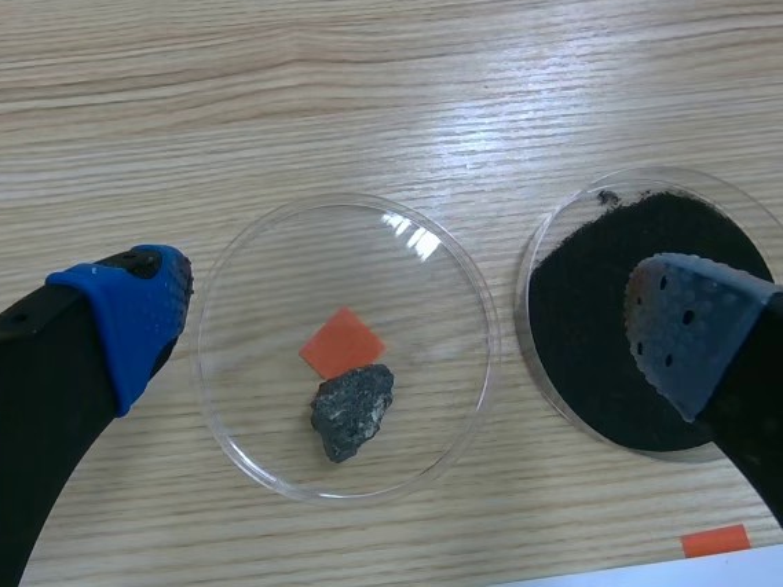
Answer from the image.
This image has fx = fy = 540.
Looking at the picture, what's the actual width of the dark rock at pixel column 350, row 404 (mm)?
24 millimeters
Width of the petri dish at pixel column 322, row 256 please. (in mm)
95 millimeters
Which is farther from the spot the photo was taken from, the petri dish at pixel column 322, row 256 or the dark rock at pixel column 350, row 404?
the petri dish
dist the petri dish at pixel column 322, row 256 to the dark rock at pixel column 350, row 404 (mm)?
49 millimeters
